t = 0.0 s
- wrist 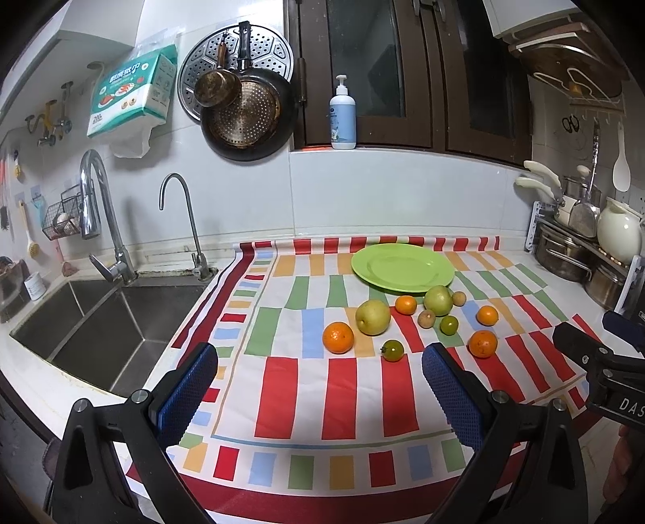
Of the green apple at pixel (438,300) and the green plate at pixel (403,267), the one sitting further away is the green plate.
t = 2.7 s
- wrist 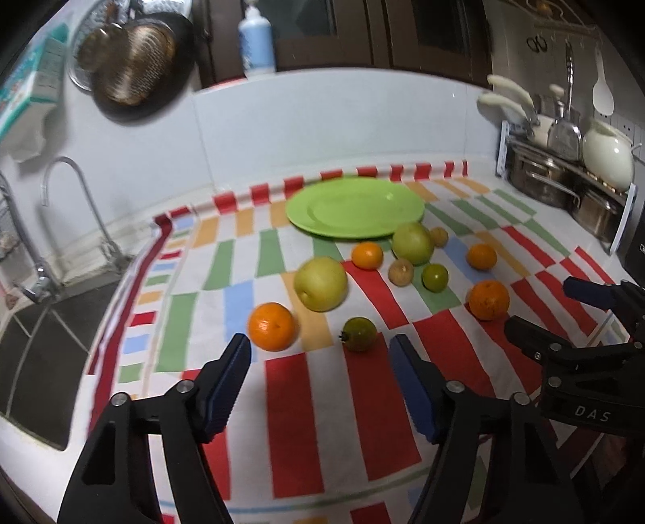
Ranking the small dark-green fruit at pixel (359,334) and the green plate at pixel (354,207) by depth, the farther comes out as the green plate.
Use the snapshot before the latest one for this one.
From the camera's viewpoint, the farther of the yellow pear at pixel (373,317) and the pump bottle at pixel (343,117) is the pump bottle.
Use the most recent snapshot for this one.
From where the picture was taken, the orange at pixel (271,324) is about 188 mm away.
